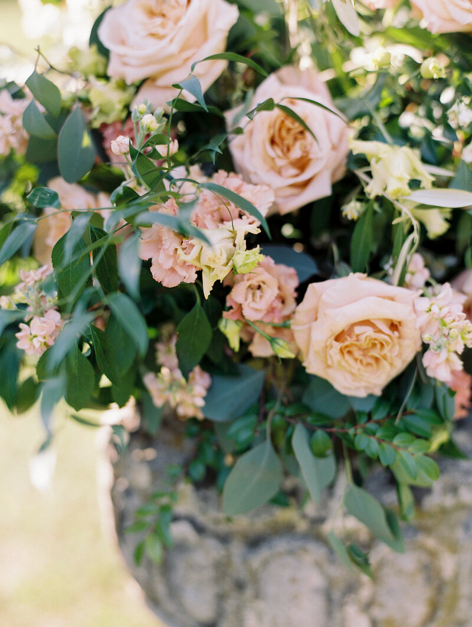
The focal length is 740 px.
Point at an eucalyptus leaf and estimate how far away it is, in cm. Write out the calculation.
Position in the image: (252, 480)
Edge pixels: (228, 515), (273, 449)
Size in the image = √((273 − 228)² + (515 − 449)²) = 80 px
True size ≈ 5.3 cm
Depth = focal length × true size / size in the image = 740 × 5.3 / 80 = 49.0 cm
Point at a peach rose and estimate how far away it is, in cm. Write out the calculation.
Position in the image: (291, 141)
Edge pixels: (290, 68), (292, 210)
Size in the image = √((292 − 290)² + (210 − 68)²) = 142 px
True size ≈ 9.0 cm
Depth = focal length × true size / size in the image = 740 × 9.0 / 142 = 46.9 cm
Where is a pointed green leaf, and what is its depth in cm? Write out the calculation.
Position in the image: (312, 463)
Edge pixels: (295, 426), (320, 497)
Size in the image = √((320 − 295)² + (497 − 426)²) = 75 px
True size ≈ 4.7 cm
Depth = focal length × true size / size in the image = 740 × 4.7 / 75 = 46.4 cm
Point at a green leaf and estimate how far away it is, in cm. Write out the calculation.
Position in the image: (231, 58)
Edge pixels: (192, 63), (264, 69)
Size in the image = √((264 − 192)² + (69 − 63)²) = 72 px
True size ≈ 4.0 cm
Depth = focal length × true size / size in the image = 740 × 4.0 / 72 = 41.1 cm
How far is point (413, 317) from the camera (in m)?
0.423
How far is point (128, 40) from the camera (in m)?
0.460
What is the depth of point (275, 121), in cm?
46.9
